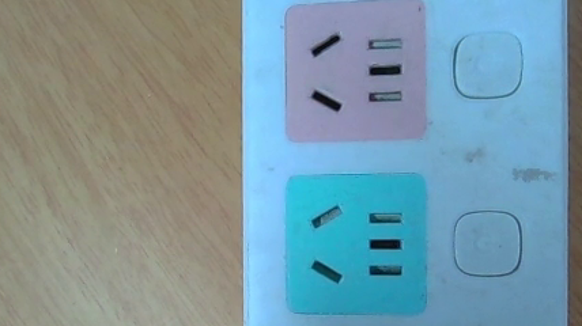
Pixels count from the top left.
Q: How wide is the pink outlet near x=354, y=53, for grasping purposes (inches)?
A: ~1.3 inches
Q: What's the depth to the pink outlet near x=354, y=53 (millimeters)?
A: ~126 millimeters
